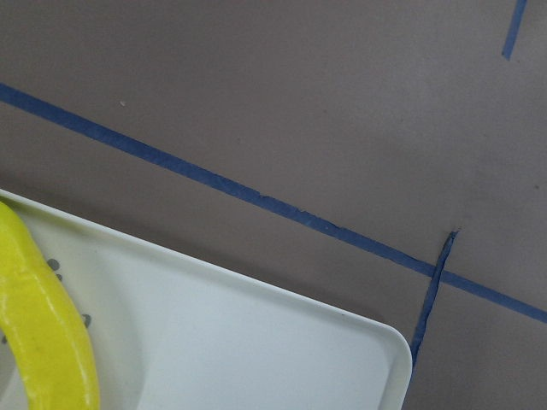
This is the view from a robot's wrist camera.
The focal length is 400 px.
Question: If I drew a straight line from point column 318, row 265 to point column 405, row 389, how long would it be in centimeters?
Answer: 11.9

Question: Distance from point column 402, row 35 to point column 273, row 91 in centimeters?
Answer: 12.5

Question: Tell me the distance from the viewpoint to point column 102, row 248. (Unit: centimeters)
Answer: 24.8

